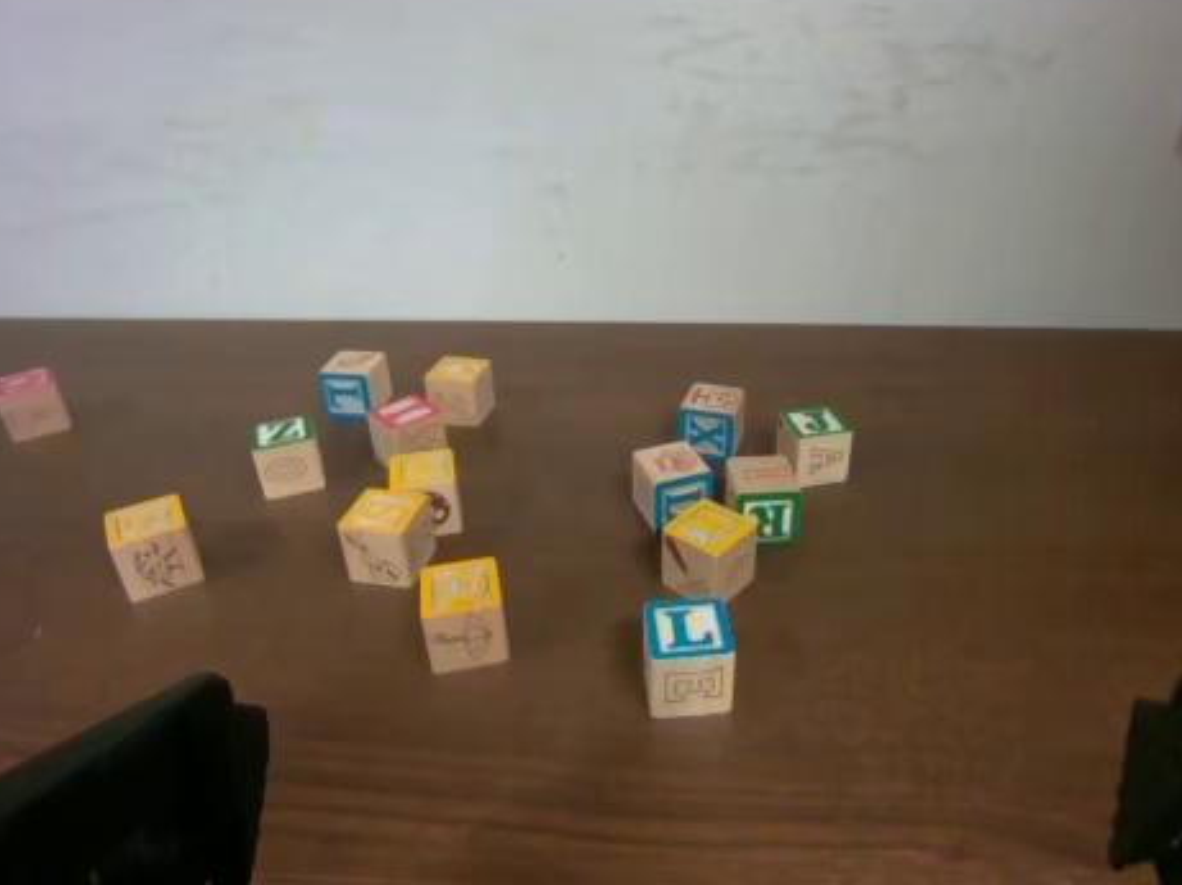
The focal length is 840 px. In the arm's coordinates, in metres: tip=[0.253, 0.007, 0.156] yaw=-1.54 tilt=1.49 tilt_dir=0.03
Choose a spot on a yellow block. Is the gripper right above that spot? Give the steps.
Yellow block: at (460, 581)
Spot straight below the gripper: below the image
Offset right in the image ≈ -0.080 m
Offset up in the image ≈ 0.192 m
Image right, in the arm's axes = (cos(yaw), sin(yaw)) = (cos(-1.54), sin(-1.54)) = (0.031, -1.000)
Image up, in the arm's axes = (-sin(yaw), cos(yaw)) = (1.000, 0.031)
Move = offset right * image right + offset up * image up = -0.080 * (0.031, -1.000) + 0.192 * (1.000, 0.031) = (0.190, 0.086) m
Goal = tip + move = (0.253, 0.007) + (0.190, 0.086) = (0.443, 0.093) m
Distance to move = sqrt(0.190^2 + 0.086^2) = 0.209 m
Lined up (within 0.02 m)? 0.209 >= 0.02, so no
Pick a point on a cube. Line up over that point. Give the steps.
Cube: at (147, 527)
Spot straight below the gripper: below the image
Offset right in the image ≈ -0.229 m
Offset up in the image ≈ 0.230 m
Image right, in the arm's axes = (cos(yaw), sin(yaw)) = (cos(-1.54), sin(-1.54)) = (0.031, -1.000)
Image up, in the arm's axes = (-sin(yaw), cos(yaw)) = (1.000, 0.031)
Move = offset right * image right + offset up * image up = -0.229 * (0.031, -1.000) + 0.230 * (1.000, 0.031) = (0.223, 0.236) m
Goal = tip + move = (0.253, 0.007) + (0.223, 0.236) = (0.476, 0.243) m
Distance to move = sqrt(0.223^2 + 0.236^2) = 0.325 m
Lined up already (within 0.02 m)? 0.325 >= 0.02, so no
